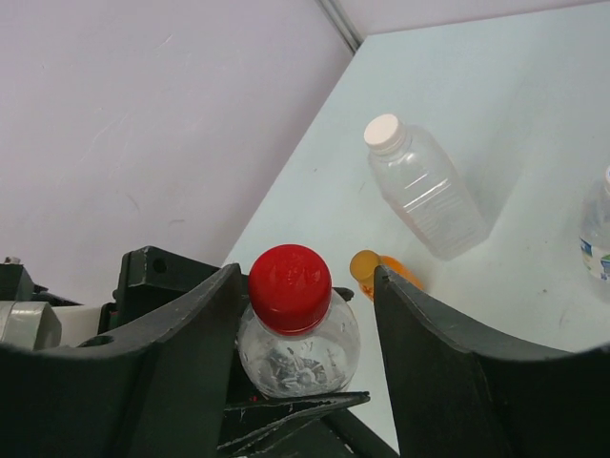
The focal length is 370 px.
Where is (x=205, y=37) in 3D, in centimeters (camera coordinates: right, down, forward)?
(-19.9, -37.1, 70.8)

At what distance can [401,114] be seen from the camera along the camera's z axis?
2.258 feet

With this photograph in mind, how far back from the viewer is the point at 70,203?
0.650 metres

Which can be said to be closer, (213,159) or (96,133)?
(96,133)

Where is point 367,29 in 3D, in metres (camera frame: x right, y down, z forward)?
(0.135, -0.471, 0.861)

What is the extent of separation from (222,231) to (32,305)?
72.7 cm

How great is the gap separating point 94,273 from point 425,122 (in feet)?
2.210

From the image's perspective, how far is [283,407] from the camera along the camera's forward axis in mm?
188

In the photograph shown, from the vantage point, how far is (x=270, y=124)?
849 millimetres

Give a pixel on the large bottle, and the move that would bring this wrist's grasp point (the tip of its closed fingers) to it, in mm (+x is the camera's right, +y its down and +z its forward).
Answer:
[429, 196], offset (131, -55, 253)

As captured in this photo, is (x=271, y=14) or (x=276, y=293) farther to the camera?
(x=271, y=14)

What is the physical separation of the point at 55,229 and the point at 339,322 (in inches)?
25.65

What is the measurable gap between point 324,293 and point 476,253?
410 millimetres

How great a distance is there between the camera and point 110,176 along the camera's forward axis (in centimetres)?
67.8

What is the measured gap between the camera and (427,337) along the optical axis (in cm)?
8.2

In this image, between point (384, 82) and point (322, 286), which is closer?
point (322, 286)

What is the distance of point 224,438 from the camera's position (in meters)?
0.175

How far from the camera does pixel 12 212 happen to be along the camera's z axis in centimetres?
60.4
